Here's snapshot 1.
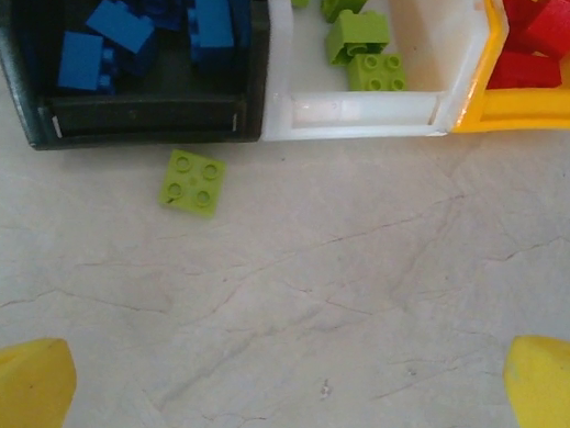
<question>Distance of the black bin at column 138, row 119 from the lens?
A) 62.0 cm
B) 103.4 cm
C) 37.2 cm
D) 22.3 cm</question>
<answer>D)</answer>
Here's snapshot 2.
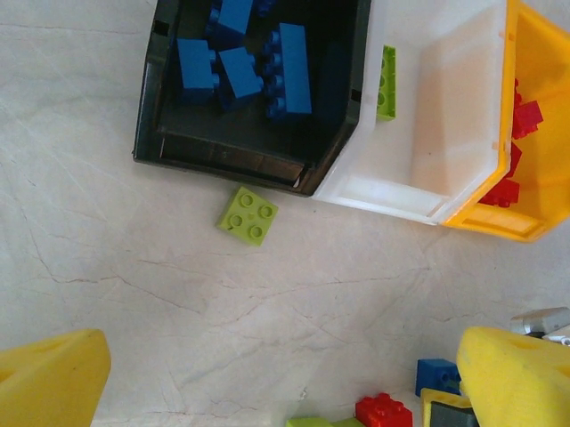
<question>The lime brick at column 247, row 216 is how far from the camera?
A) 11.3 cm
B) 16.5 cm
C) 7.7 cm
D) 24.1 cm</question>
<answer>D)</answer>
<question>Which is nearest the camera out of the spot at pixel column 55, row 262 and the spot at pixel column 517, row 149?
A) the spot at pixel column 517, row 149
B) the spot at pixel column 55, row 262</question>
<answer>B)</answer>
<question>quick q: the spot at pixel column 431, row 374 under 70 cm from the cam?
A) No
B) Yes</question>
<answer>B)</answer>
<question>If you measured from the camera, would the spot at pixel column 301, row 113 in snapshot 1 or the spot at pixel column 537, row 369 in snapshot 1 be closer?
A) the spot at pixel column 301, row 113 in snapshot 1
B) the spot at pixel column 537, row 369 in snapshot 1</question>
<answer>B)</answer>
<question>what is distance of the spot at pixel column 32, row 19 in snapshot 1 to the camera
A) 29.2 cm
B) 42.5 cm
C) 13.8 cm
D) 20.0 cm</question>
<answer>D)</answer>
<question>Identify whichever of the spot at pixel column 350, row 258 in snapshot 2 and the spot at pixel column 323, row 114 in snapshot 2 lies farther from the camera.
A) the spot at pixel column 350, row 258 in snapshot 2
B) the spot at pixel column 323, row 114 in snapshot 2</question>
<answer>A)</answer>
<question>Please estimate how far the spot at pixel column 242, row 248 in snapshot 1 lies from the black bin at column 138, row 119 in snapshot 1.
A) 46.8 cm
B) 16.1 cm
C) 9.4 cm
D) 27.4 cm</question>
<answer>C)</answer>
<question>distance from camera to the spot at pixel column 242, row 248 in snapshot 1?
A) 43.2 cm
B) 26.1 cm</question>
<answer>B)</answer>
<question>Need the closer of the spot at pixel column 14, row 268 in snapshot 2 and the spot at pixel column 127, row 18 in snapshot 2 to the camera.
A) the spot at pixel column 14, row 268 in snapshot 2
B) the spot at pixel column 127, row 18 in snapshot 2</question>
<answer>A)</answer>
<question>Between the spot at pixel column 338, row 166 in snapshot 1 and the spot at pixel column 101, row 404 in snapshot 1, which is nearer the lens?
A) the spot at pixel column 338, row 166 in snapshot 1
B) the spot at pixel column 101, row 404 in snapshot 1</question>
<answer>B)</answer>
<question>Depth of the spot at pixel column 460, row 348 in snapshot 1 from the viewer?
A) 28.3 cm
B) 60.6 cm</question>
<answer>A)</answer>
